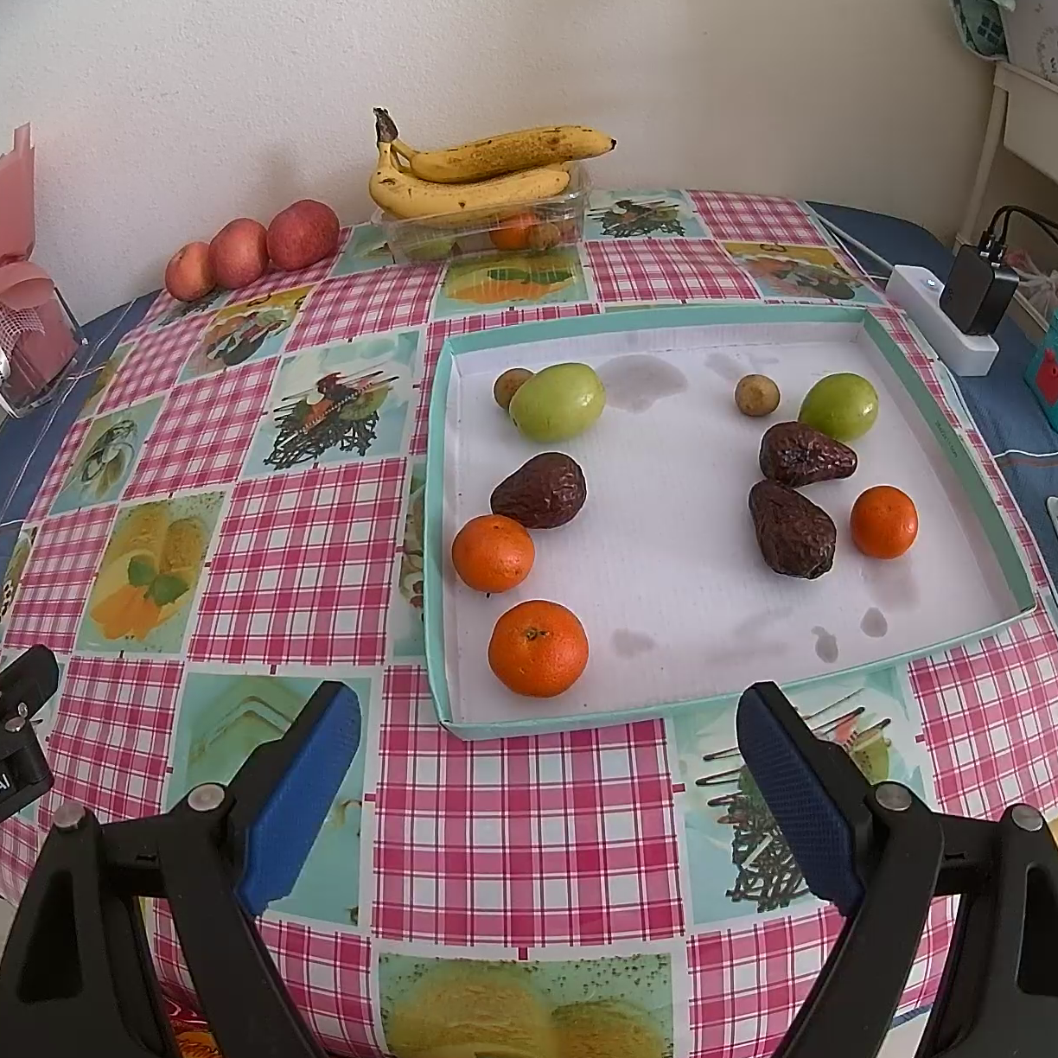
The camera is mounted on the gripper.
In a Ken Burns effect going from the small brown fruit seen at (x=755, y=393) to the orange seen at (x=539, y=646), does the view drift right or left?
Left

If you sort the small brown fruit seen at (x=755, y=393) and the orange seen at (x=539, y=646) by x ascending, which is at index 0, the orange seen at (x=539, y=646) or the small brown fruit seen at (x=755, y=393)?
The orange

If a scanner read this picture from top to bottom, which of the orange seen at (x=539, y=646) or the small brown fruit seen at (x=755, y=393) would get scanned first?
The small brown fruit

